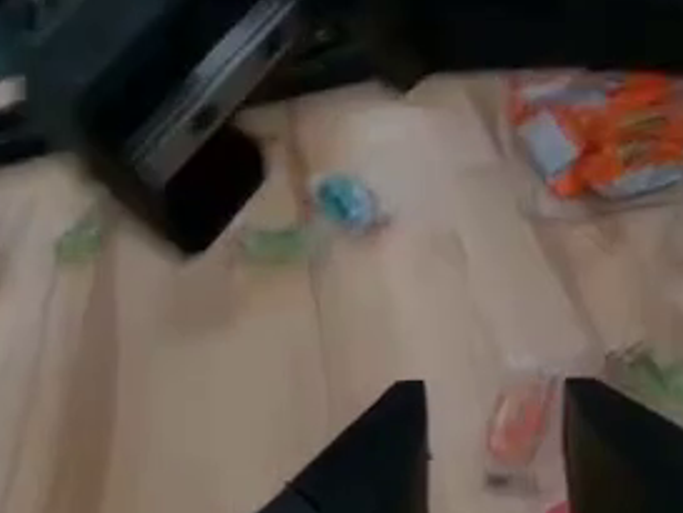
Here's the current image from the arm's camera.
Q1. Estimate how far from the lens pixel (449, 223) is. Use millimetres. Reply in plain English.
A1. In camera coordinates, pixel (449, 223) has a depth of 498 mm.

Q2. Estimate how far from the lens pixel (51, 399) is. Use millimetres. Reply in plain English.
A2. In camera coordinates, pixel (51, 399) has a depth of 447 mm.

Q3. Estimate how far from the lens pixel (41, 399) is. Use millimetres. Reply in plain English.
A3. In camera coordinates, pixel (41, 399) has a depth of 449 mm.

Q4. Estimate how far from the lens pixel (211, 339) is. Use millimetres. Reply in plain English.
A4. In camera coordinates, pixel (211, 339) has a depth of 459 mm.

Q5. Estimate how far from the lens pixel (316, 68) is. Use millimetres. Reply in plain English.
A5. In camera coordinates, pixel (316, 68) has a depth of 677 mm.

